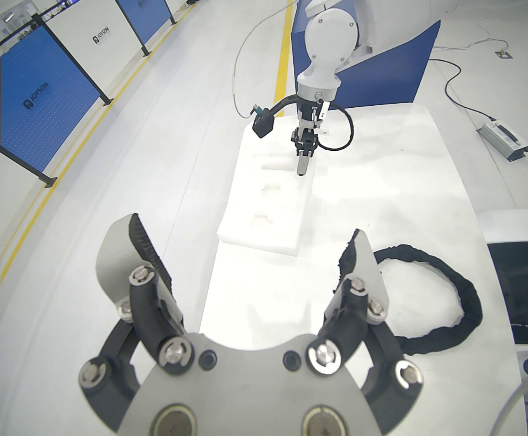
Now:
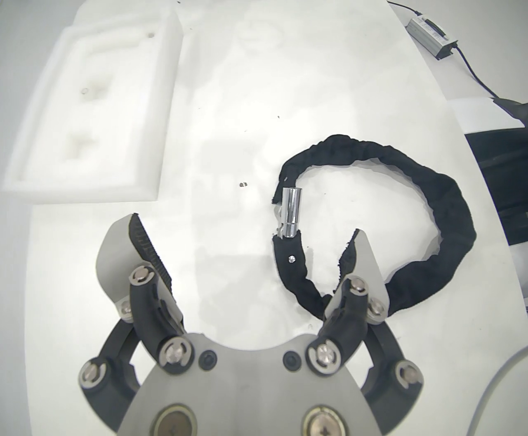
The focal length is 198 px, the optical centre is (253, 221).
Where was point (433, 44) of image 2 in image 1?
[505, 147]
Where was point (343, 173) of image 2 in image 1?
[406, 265]
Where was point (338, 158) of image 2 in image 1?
[404, 257]
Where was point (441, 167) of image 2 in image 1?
[468, 274]
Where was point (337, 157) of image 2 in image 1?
[403, 256]
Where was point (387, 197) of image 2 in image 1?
[432, 285]
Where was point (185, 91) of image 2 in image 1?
[314, 199]
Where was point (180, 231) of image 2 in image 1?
[306, 277]
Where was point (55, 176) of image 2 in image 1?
[246, 234]
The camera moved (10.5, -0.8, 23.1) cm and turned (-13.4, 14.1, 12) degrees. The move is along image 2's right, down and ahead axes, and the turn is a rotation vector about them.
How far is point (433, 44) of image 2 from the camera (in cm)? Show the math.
Same point in image 1: (505, 147)
Lens distortion: too large to triangulate
Depth ~ 94.5 cm
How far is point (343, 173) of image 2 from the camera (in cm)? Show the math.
Same point in image 1: (406, 265)
Lens distortion: too large to triangulate
Depth ~ 23.2 cm
